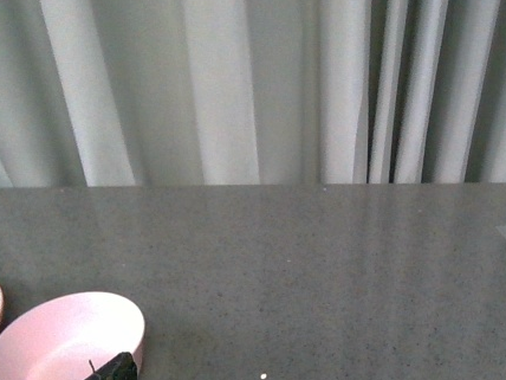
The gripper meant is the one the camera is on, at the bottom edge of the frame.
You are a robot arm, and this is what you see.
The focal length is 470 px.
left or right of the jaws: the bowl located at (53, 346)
Left.

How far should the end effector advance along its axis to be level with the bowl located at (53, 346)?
9.9 inches.

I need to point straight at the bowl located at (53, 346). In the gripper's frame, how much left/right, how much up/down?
8.8 inches to the left; 8.2 inches down.

